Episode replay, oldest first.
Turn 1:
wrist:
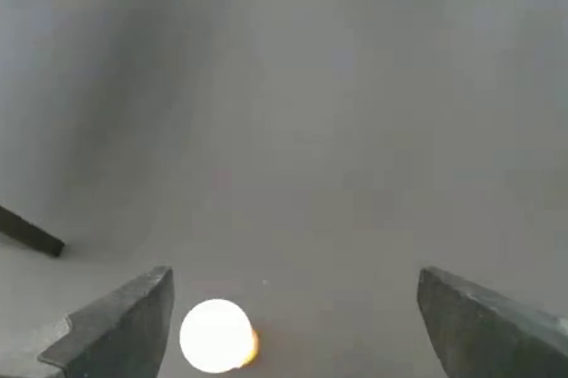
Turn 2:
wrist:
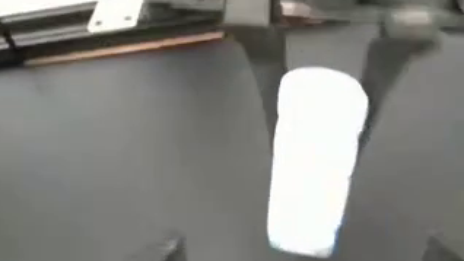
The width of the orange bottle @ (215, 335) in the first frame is 1in.
